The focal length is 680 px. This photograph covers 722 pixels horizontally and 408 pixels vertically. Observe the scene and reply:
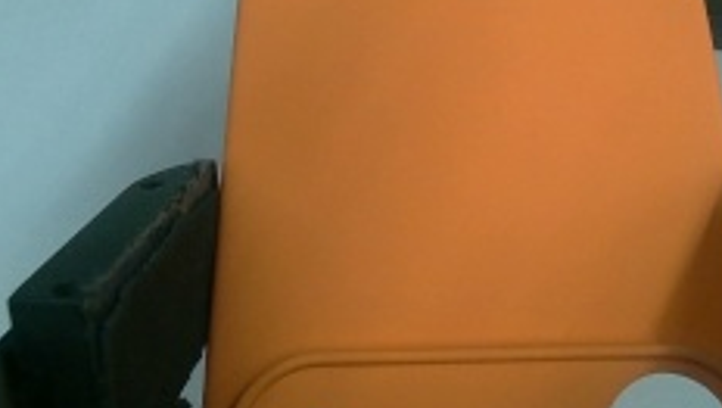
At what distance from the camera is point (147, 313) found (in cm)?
7.0

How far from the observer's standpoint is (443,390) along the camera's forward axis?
76 mm

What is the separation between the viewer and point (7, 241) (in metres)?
0.20

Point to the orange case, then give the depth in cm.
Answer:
(477, 98), 8.7 cm

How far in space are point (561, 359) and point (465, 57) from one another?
40 mm

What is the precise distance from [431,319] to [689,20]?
5.5cm

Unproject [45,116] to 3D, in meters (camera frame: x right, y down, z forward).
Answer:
(-0.095, -0.027, 0.212)

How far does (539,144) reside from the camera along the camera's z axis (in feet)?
0.28

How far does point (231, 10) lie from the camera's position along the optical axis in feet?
0.73

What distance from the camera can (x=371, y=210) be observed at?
0.274 ft

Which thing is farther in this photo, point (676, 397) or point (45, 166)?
point (45, 166)

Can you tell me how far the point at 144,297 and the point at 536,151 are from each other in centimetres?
4.9

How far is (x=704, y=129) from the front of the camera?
84 millimetres

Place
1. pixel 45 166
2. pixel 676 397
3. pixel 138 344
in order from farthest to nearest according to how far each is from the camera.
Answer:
pixel 45 166 > pixel 676 397 > pixel 138 344

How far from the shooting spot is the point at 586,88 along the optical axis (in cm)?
8.7

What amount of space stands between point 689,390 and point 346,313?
0.467 feet

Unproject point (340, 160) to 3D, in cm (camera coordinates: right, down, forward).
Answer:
(-0.2, -0.6, 8.6)

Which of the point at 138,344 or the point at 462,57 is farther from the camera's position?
the point at 462,57
